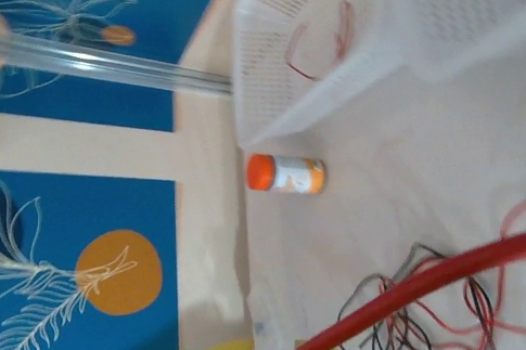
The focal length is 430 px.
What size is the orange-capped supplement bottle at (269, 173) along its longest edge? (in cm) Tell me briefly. In real life, the orange-capped supplement bottle at (269, 173) is about 11.3cm long.
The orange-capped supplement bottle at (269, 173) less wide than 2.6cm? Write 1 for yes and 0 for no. 0
